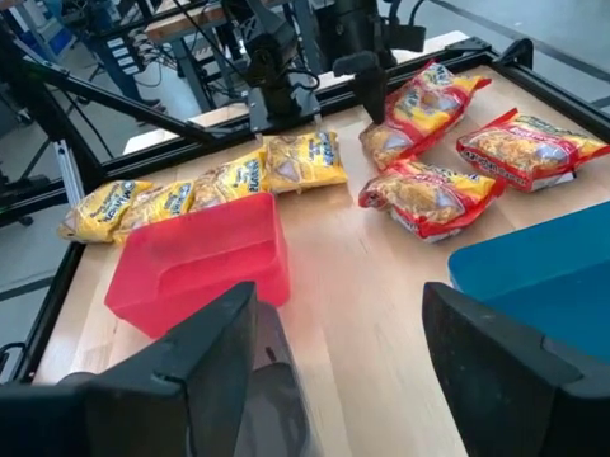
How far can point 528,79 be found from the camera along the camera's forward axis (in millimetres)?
607

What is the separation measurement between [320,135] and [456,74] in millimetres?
286

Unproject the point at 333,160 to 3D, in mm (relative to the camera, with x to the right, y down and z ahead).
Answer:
(40, -93, 567)

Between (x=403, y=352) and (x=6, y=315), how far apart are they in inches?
88.37

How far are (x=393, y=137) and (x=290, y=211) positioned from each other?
17.0 centimetres

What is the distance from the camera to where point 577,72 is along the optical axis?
7.147ft

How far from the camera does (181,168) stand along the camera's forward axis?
2.385 ft

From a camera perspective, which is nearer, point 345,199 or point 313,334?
point 313,334

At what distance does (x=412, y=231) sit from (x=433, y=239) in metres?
0.02

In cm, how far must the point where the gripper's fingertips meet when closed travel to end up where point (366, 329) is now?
29.3

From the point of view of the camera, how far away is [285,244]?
0.50 meters

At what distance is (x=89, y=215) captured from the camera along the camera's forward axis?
24.29 inches

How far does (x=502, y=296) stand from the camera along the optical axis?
1.219ft

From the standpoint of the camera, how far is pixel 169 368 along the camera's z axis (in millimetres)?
61

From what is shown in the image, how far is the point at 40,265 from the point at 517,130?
8.008 ft

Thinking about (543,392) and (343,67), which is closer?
(543,392)

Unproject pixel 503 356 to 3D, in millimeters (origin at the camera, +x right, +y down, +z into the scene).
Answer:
(35, 23, 72)

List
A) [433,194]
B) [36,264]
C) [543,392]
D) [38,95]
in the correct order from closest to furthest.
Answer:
[543,392] < [433,194] < [38,95] < [36,264]

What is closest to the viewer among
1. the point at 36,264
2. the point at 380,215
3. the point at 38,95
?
the point at 380,215

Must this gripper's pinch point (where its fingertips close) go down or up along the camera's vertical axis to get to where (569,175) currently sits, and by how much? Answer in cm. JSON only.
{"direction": "up", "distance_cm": 7.5}

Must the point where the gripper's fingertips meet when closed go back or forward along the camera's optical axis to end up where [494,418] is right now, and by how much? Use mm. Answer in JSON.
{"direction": "back", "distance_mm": 34}

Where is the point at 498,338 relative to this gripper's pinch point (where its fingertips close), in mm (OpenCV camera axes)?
(23, 1, -35)

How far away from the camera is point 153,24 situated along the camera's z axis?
1.80 metres

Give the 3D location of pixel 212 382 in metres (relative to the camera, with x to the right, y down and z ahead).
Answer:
(-0.015, 0.025, 0.067)

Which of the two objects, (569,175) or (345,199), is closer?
(569,175)

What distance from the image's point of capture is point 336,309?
1.361ft

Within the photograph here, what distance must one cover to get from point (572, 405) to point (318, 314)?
366mm
